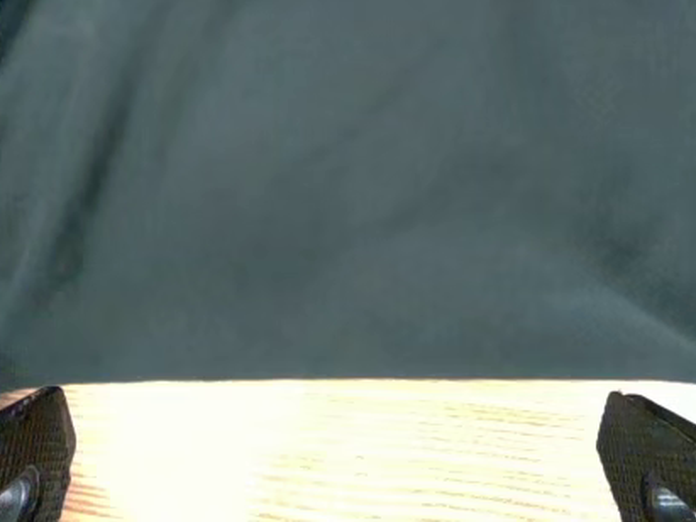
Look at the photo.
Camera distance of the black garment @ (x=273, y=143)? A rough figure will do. roughly 245 mm
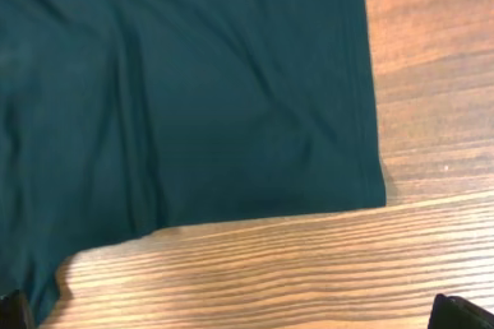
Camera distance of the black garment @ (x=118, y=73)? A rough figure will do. roughly 419 mm
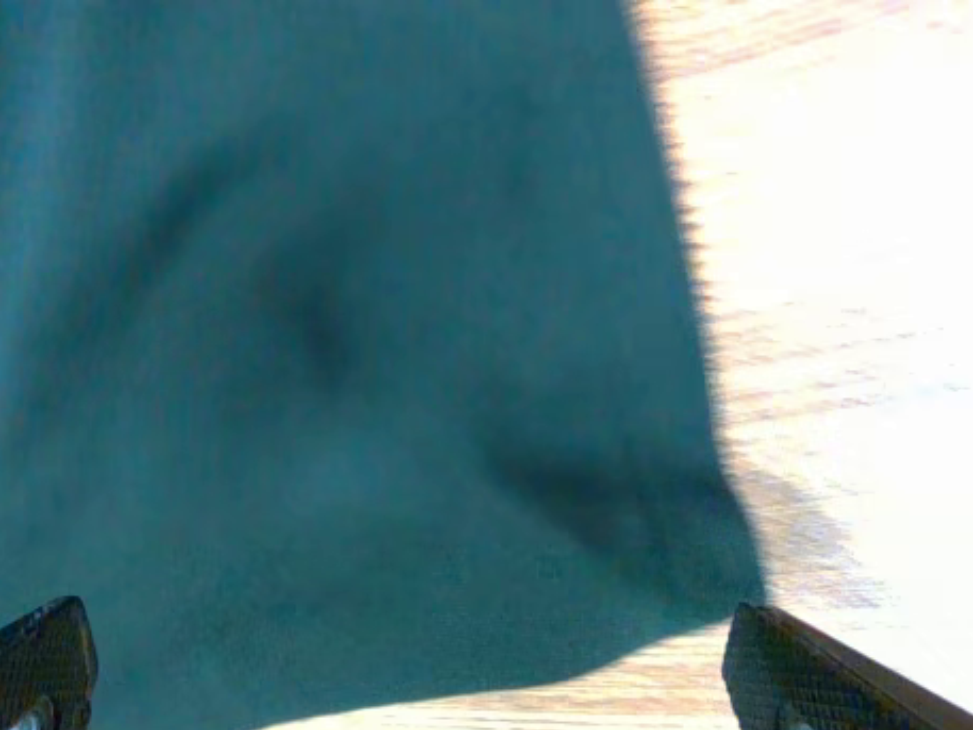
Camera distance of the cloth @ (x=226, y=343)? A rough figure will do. roughly 179 mm
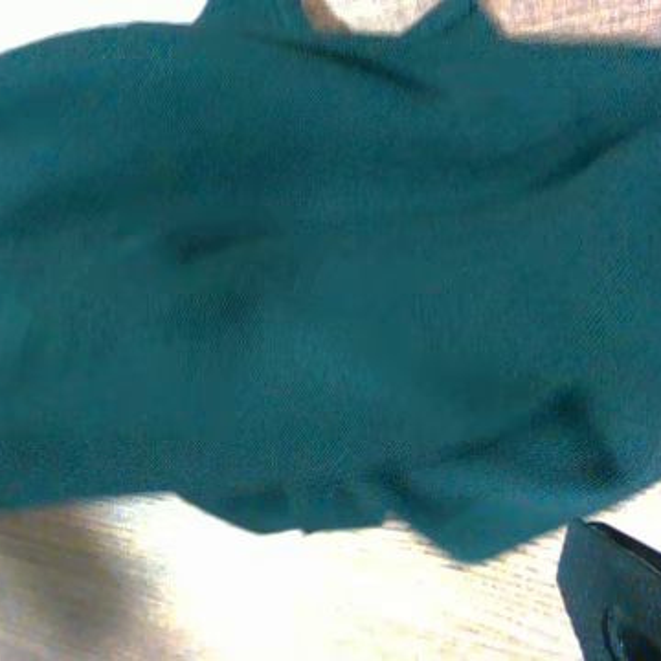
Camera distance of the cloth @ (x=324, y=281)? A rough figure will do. roughly 186 mm
